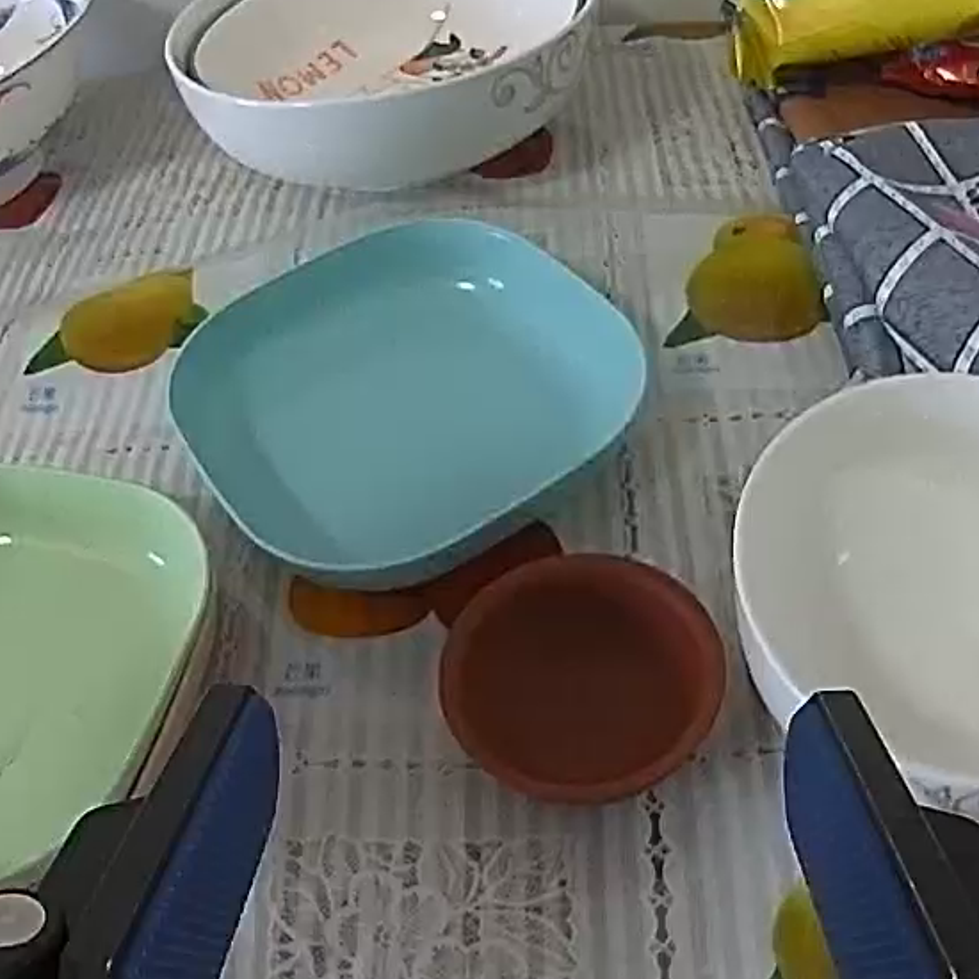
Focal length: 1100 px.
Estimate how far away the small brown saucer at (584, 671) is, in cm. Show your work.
Physical size ≈ 7.2 cm
Opposite edges: (438, 679), (727, 679)
Size in pixels = 727 − 438 = 289 px
Depth = focal length × physical size ÷ size in pixels = 1100 × 7.2 ÷ 289 = 27.4 cm
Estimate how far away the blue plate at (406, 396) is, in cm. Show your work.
Physical size ≈ 14.1 cm
Opposite edges: (230, 515), (572, 272)
Size in pixels = √((572 − 230)² + (515 − 272)²) = 420 px
Depth = focal length × physical size ÷ size in pixels = 1100 × 14.1 ÷ 420 = 36.9 cm
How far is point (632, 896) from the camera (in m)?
0.256
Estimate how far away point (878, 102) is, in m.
0.475
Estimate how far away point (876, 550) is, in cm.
28.6
